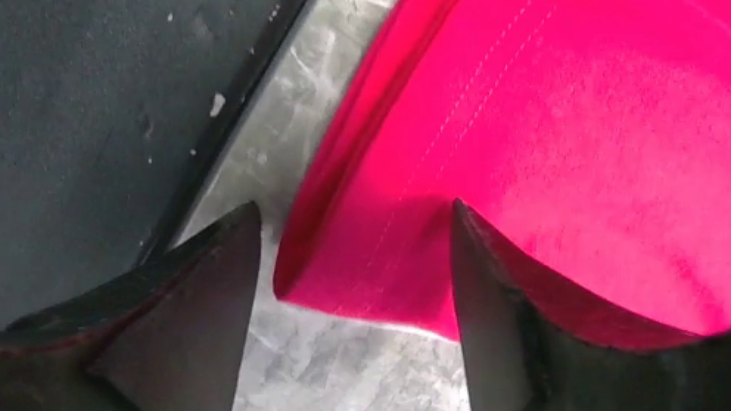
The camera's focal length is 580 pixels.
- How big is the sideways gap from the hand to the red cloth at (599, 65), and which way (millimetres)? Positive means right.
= 63
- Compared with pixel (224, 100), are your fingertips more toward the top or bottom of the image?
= bottom
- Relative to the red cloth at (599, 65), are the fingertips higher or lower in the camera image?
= lower
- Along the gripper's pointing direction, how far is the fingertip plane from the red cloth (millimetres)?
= 30
